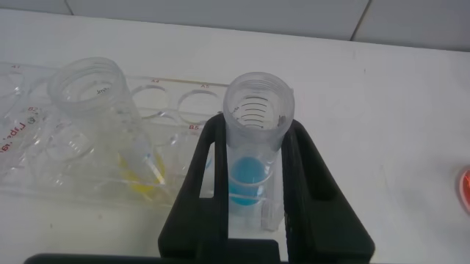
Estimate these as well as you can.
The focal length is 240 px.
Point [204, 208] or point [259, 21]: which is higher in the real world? point [204, 208]
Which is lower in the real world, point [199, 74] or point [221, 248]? point [199, 74]
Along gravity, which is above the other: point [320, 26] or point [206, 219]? point [206, 219]
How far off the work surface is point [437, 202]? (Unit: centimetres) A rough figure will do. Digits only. 0
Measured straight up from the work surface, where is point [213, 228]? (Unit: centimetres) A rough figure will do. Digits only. 12
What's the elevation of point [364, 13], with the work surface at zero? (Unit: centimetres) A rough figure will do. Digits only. 4
